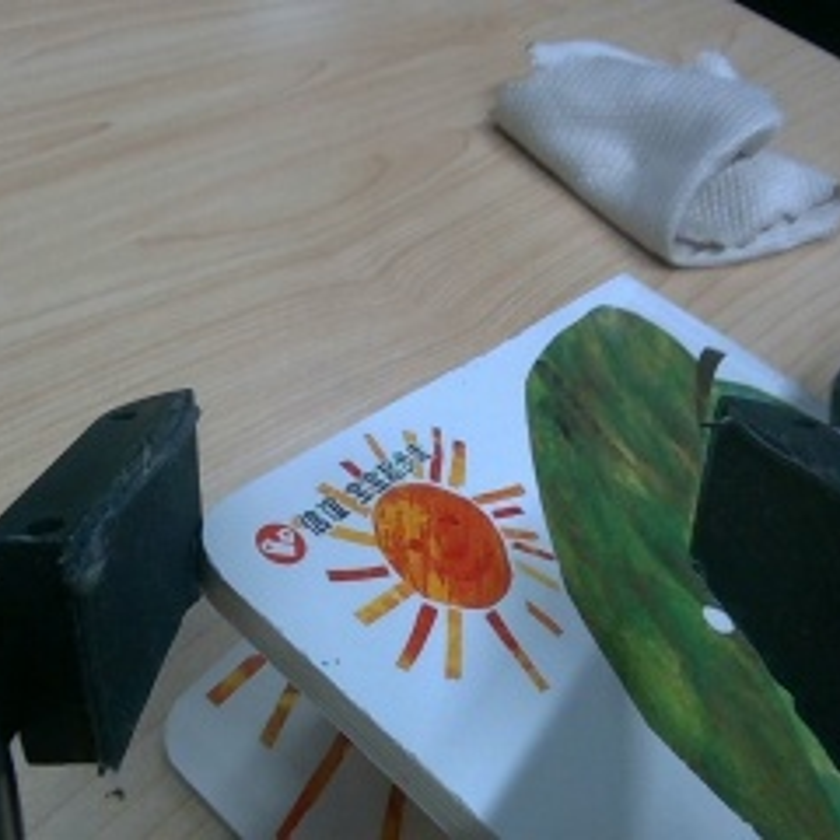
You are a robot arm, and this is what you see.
Q1. Need to know how long the white cloth at (645, 131) is before moving on.
A1. 0.124 meters

Q2. Depth to the white cloth at (645, 131), please.
A2. 0.267 meters

Q3. Please work out how wide the white cloth at (645, 131) is.
A3. 0.069 meters

